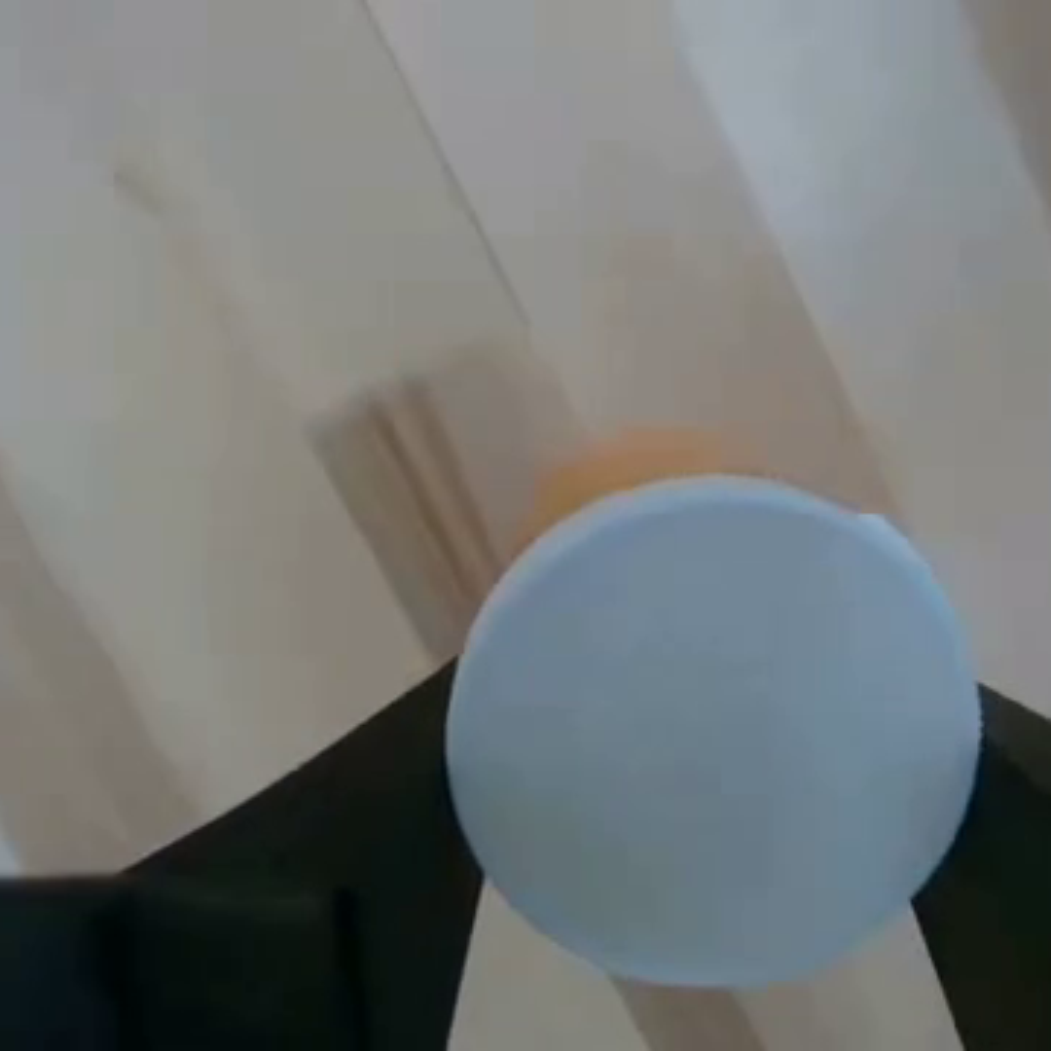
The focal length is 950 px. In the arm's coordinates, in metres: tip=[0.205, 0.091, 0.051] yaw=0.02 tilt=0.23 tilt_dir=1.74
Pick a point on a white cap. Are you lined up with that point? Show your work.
White cap: pixel (713, 734)
Spot straight below the gripper: (685, 691)
Gap right in the picture ≈ 0.000 m
Gap up in the picture ≈ 0.006 m (measured in the arm's xy plane; from this camera angle, the point appears below the landing spot)
Picture right, in the arm's axes = (cos(yaw), sin(yaw)) = (cos(0.02), sin(0.02)) = (1.000, 0.020)
Picture up, in the arm's axes = (-sin(yaw), cos(yaw)) = (-0.020, 1.000)
Move = gap right × picture right + gap up × picture up = 0.000 × (1.000, 0.020) + 0.006 × (-0.020, 1.000) = (0.000, 0.006) m
Target = tip + move = (0.205, 0.091) + (0.000, 0.006) = (0.205, 0.097) m
Length of the move = √(0.000² + 0.006²) = 0.006 m
Lined up (within 0.02 m)? 0.006 < 0.02, so yes
